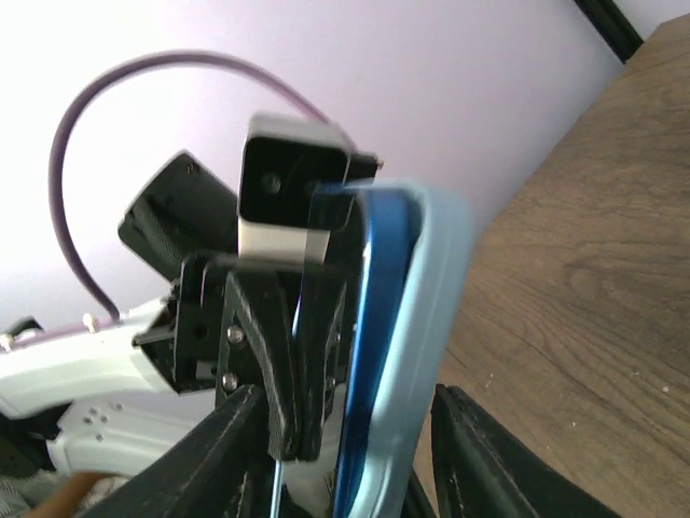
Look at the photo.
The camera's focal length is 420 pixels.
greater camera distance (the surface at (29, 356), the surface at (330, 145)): surface at (29, 356)
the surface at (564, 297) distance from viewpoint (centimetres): 44
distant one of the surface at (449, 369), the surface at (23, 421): surface at (449, 369)
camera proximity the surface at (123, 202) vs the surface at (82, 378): surface at (82, 378)
